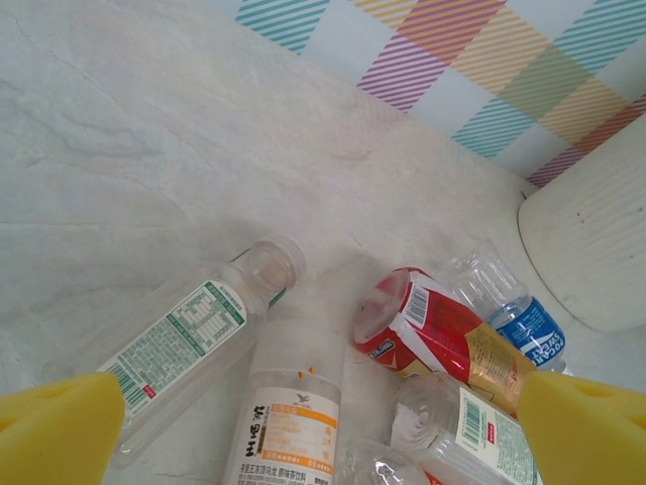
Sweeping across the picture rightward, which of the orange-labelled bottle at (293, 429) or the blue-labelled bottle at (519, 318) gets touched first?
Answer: the orange-labelled bottle
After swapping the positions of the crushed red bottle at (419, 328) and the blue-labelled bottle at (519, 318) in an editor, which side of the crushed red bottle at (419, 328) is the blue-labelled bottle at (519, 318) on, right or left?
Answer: left
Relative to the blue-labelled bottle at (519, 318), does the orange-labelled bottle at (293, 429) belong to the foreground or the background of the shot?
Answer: the foreground
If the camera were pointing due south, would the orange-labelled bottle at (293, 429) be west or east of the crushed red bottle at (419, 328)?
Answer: east
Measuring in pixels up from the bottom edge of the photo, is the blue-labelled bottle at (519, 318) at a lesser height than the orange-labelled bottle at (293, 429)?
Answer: no
